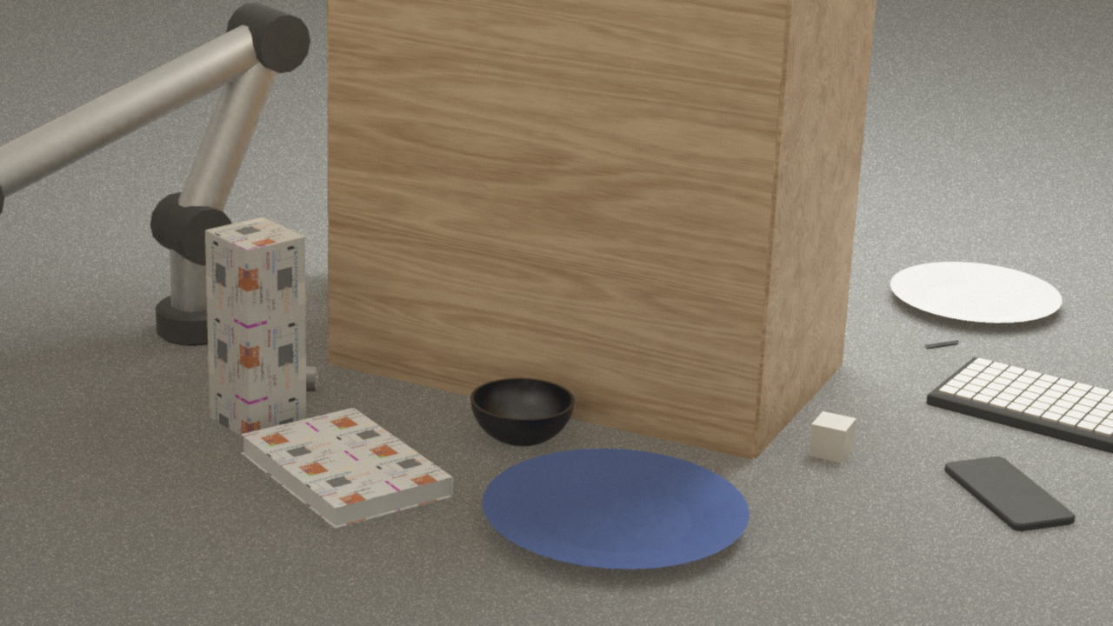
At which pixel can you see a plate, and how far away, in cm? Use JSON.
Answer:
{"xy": [616, 509], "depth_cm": 199.2}

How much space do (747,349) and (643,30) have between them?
1.073 ft

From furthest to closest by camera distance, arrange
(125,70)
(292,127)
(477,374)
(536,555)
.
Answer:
(125,70)
(292,127)
(477,374)
(536,555)

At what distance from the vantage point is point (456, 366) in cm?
223.1

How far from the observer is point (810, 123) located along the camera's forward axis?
2073mm

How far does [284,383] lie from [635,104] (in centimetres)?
44.7

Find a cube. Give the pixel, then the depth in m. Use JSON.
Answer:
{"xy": [832, 436], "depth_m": 2.109}

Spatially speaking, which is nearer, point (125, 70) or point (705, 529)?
point (705, 529)

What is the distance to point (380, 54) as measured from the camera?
214.8 centimetres

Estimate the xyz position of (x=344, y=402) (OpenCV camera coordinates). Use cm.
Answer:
(-22.1, 9.4, 220.7)

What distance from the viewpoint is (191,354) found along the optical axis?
2313mm

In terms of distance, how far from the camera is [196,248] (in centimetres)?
229.5

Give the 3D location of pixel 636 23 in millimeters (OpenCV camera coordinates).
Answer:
(77, -275, 2017)

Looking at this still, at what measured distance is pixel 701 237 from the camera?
2.060 m

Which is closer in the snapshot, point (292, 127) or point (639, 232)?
point (639, 232)

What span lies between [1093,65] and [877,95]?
47.5 cm

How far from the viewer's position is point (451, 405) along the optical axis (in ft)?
7.253

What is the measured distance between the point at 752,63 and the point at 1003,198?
105.5 cm

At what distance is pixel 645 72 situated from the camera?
202.9cm
